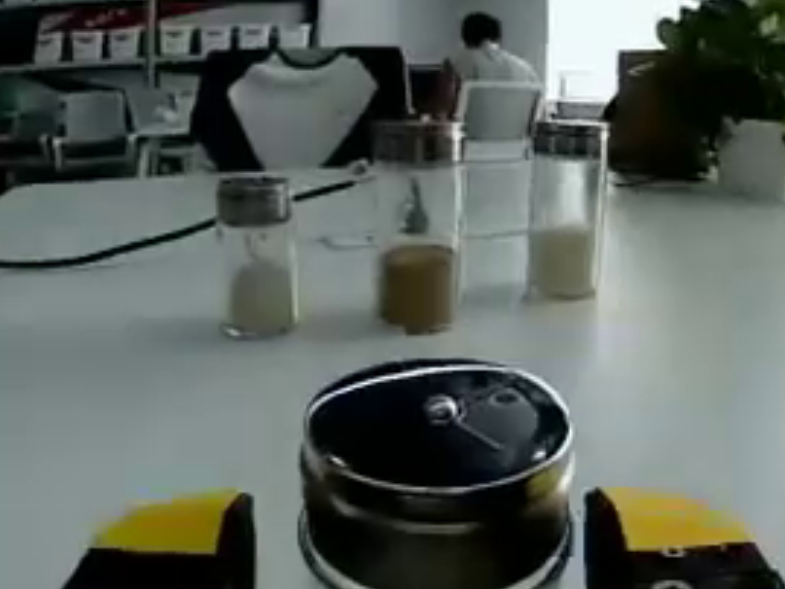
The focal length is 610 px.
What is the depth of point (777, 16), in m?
0.84
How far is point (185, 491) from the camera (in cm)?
19.6
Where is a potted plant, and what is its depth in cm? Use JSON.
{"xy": [745, 86], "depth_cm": 87.1}
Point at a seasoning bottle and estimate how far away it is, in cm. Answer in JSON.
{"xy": [252, 202], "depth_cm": 32.8}
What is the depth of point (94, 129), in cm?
392.7
